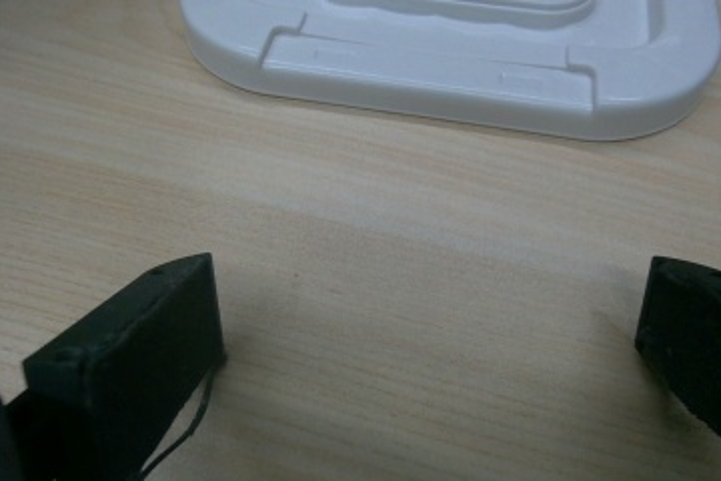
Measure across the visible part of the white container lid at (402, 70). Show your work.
Real span ≈ 14.7 cm
Edges: (209, 70), (713, 70)
Apparent span = 713 − 209 = 504 px
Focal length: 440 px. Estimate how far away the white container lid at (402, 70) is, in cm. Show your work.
Distance = focal length × real span / apparent span = 440 × 14.7 / 504 = 12.8 cm
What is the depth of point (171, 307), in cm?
6.8
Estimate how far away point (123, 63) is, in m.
0.140
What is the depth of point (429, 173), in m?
0.119
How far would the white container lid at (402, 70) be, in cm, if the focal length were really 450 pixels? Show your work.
Distance = focal length × real span / apparent span = 450 × 14.7 / 504 = 13.1 cm
